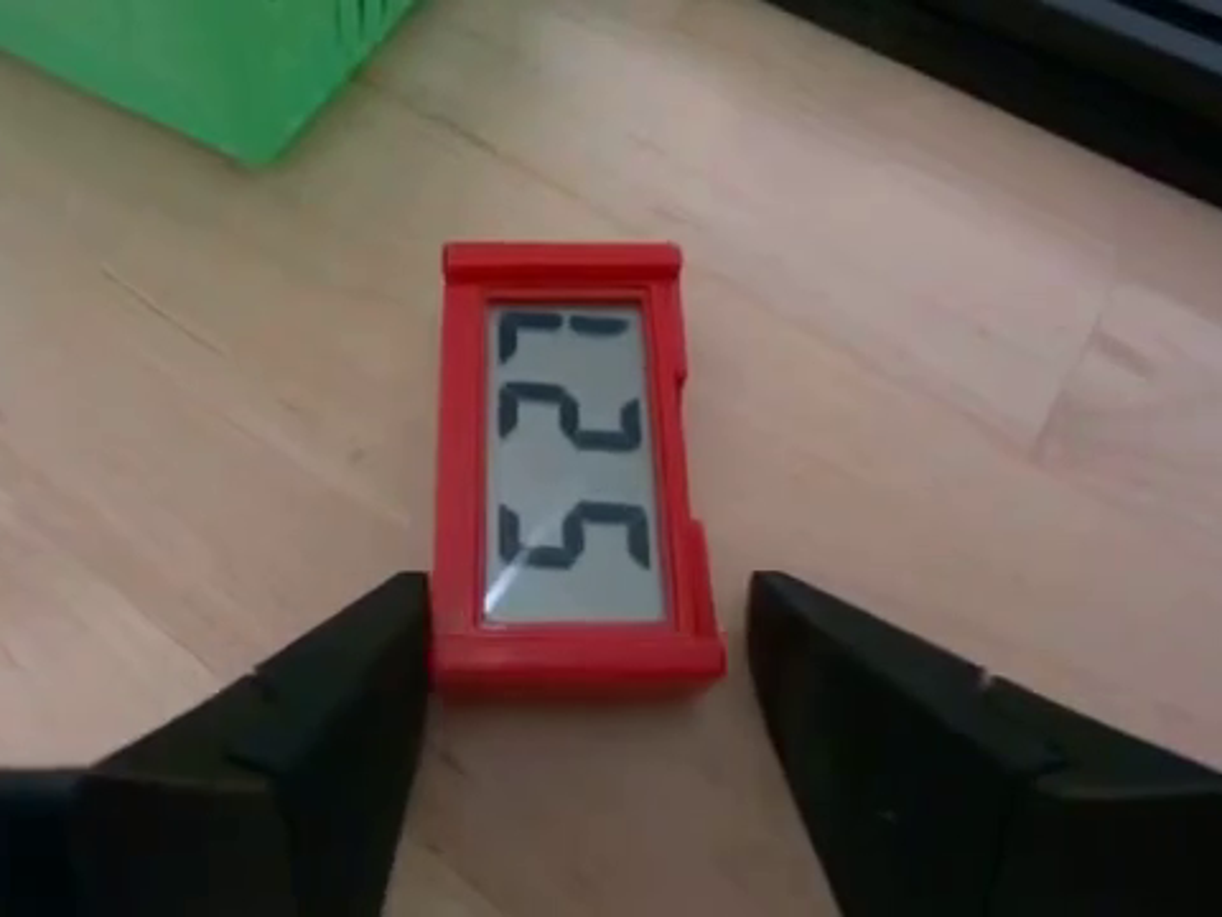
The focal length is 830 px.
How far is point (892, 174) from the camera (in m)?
0.151
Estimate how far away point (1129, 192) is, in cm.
14.7
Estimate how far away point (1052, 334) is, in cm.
13.5
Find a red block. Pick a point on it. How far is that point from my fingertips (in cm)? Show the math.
Where the fingertips would meet: pixel (588, 605), depth ≈ 10.9 cm
Red block: pixel (574, 459), depth ≈ 11.3 cm
Ahead = object depth - fingertip depth = 11.3 - 10.9 = 0.4 cm
Right of the fingertips ≈ -0.2 cm
Down from the fingertips ≈ -1.9 cm
Total distance = sqrt(ahead^2 + right^2 + down^2) = sqrt(0.4^2 + (-0.2)^2 + (-1.9)^2) = 2.0 cm
